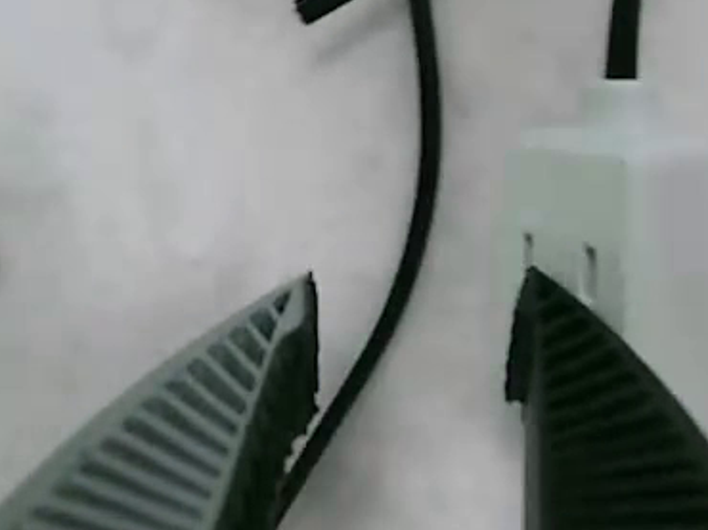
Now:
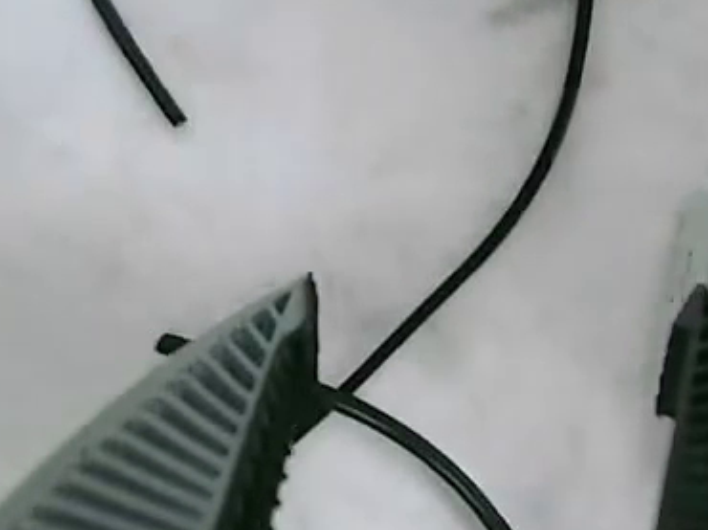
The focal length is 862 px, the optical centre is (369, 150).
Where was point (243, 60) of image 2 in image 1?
[41, 175]
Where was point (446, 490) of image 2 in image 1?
out of view
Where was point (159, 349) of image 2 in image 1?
out of view
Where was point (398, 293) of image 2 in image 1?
hidden
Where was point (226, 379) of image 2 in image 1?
on the gripper
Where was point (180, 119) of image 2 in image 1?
out of view
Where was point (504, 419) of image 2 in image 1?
out of view
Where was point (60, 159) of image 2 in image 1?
out of view
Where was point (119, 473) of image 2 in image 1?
on the gripper
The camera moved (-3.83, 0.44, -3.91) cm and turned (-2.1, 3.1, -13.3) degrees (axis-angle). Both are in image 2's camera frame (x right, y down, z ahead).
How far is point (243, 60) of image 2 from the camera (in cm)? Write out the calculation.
In image 1: (41, 175)
Lens distortion: small
Corrected for the turn = (41, 175) rotated by (2.1, -3.1, 13.3) degrees = (-7, 60)
Parallax in x = -7 - 243 = -250 px
Pixels from centre = -7 - 369 = -376 px
Depth = (focal length * move right - pixels from centre * move ahead) / parallax = (862 * (-3.83) - (-376) * (-3.91)) / (-250) = (-3301.46 - 1470.16) / (-250) = -4771.62 / (-250) = 19.1 cm
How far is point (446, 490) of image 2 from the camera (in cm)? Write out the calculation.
In image 1: out of view, so can't triangulate
Depth ≈ 19.3 cm
